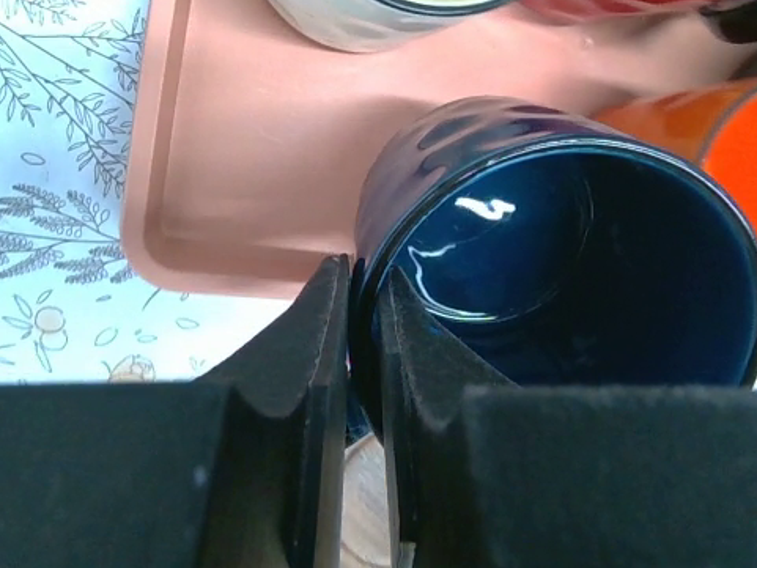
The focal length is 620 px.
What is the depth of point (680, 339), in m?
0.154
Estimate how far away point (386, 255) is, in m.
0.121
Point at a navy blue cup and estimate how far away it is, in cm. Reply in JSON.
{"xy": [578, 252], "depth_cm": 19.8}
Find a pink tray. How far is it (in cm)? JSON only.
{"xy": [260, 132], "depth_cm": 23.1}
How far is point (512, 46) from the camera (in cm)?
25.2
